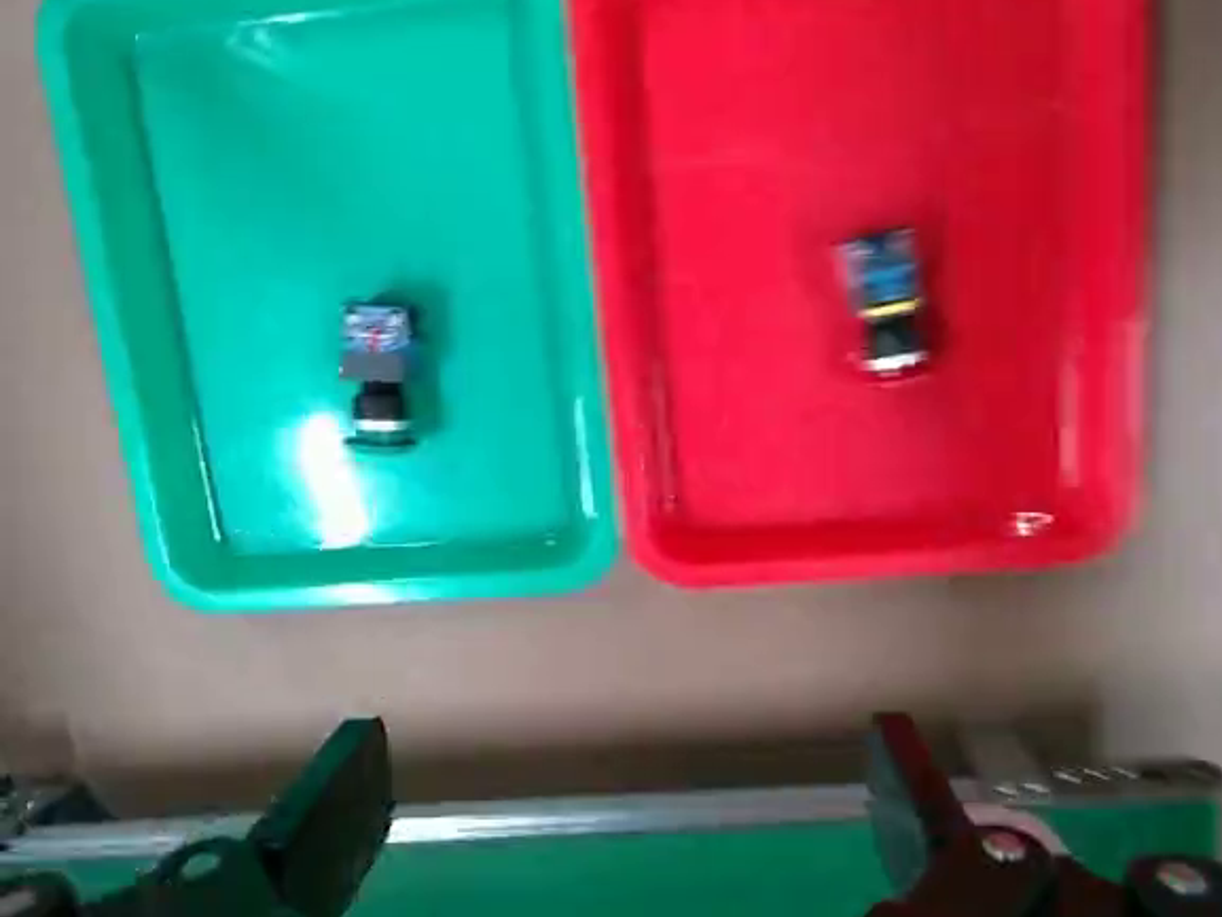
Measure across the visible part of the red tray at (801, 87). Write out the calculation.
True size ≈ 26.0 cm
Edges: (596, 252), (1142, 252)
Apparent size = 1142 - 596 = 546 px
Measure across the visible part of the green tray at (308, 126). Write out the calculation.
True size ≈ 25.6 cm
Edges: (93, 300), (583, 248)
Apparent size = sqrt((583 - 93)^2 + (300 - 248)^2) = 493 px
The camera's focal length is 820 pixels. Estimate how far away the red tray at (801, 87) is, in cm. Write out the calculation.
Distance = focal length * true size / apparent size = 820 * 26.0 / 546 = 39.0 cm
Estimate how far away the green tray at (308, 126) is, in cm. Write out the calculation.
Distance = focal length * true size / apparent size = 820 * 25.6 / 493 = 42.6 cm
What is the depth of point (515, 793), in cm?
49.3
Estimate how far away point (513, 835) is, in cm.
42.1
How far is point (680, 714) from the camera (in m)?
0.477
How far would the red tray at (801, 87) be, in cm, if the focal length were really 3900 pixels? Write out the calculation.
Distance = focal length * true size / apparent size = 3900 * 26.0 / 546 = 185.7 cm
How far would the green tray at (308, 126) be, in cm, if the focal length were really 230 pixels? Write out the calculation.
Distance = focal length * true size / apparent size = 230 * 25.6 / 493 = 11.9 cm
